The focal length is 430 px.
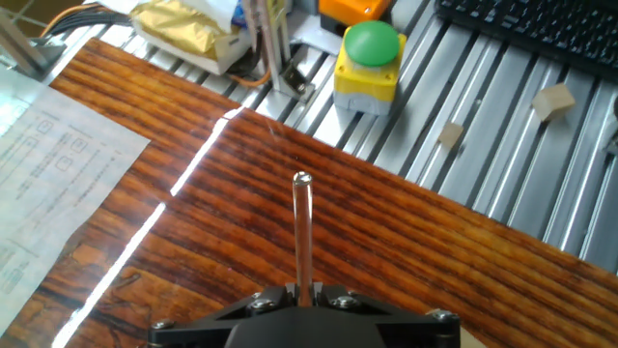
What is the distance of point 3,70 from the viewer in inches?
21.60

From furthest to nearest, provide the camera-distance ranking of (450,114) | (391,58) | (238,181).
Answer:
(450,114) > (238,181) > (391,58)

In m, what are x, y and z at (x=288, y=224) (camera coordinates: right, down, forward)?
(-0.026, 0.059, 0.470)

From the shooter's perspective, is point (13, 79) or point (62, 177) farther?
point (13, 79)

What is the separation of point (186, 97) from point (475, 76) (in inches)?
14.12

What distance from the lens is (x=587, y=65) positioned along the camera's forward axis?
20.92 inches

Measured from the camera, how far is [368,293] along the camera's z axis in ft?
1.44

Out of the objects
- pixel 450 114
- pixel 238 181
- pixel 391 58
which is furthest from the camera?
pixel 450 114

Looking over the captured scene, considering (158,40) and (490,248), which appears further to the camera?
(158,40)

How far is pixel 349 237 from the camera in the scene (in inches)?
18.23

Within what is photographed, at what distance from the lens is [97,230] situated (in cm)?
47.0

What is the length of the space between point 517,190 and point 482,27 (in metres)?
0.22

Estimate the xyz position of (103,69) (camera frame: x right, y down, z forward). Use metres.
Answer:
(-0.264, -0.128, 0.557)

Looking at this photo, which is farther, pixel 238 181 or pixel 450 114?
pixel 450 114

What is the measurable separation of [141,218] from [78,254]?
0.233ft

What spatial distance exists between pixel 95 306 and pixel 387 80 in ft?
1.24

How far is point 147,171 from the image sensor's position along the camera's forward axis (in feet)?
1.63

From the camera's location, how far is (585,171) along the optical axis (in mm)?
491

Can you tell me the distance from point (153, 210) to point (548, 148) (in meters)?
0.45

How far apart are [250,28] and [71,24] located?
29.1 cm

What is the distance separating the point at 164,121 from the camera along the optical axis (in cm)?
52.4

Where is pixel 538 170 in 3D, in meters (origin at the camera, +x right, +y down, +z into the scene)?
(0.254, 0.000, 0.493)

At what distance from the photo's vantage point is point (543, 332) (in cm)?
42.2
